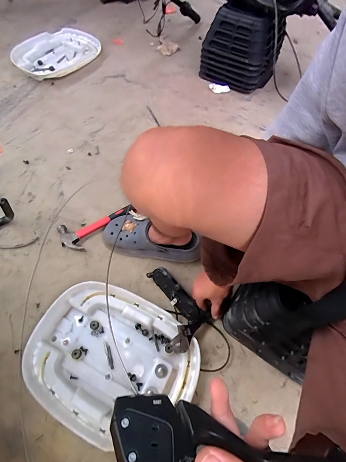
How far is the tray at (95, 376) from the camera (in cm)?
53.3
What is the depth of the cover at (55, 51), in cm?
107.0
